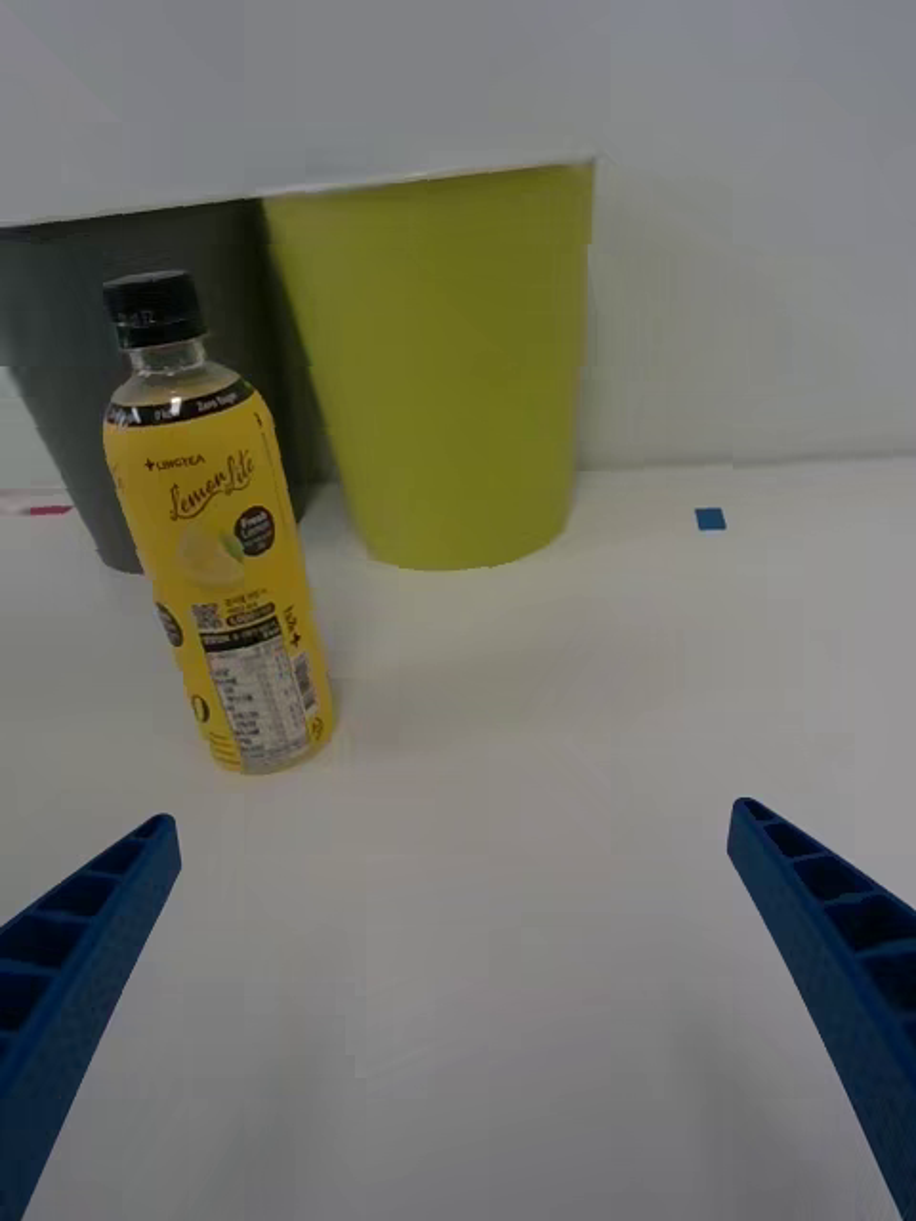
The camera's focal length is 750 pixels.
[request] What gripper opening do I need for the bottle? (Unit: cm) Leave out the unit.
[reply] 6.0
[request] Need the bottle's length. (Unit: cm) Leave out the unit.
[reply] 20.7
